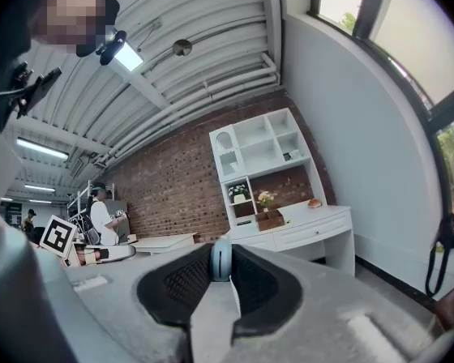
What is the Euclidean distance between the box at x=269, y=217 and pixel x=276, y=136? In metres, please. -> 0.87 m
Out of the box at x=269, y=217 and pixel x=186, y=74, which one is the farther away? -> pixel x=186, y=74
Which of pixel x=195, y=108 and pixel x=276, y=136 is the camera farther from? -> pixel x=195, y=108
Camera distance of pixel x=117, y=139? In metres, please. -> 2.14 m
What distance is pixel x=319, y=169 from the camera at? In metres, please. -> 1.36 m
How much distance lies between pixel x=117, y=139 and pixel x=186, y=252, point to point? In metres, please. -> 3.39 m
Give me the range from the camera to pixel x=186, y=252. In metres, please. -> 0.08 m
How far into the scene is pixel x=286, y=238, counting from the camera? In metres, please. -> 0.76 m
